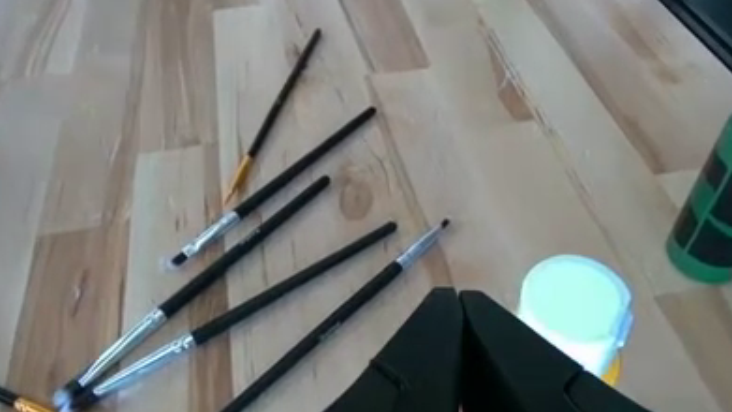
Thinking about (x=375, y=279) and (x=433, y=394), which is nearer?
(x=433, y=394)

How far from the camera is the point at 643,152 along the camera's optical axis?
1.051 feet

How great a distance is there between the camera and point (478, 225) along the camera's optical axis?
28.9cm

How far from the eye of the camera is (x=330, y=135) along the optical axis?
339mm

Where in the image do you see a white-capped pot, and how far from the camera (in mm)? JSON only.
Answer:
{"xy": [573, 308], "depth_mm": 140}

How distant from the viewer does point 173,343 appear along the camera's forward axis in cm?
24.8

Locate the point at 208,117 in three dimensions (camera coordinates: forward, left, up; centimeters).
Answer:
(35.5, 8.9, 5.1)

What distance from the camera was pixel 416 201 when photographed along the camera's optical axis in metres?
0.302

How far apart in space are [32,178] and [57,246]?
5.5cm

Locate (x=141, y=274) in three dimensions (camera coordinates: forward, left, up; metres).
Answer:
(0.278, 0.101, -0.031)

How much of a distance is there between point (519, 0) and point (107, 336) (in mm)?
345

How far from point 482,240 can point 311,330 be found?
0.295 ft

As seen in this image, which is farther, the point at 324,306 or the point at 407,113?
the point at 407,113

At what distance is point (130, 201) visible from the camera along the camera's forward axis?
1.018ft

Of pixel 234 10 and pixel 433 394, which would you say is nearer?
pixel 433 394

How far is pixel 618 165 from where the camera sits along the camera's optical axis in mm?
314

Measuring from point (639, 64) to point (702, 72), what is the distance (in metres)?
0.039

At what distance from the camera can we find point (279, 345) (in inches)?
9.83
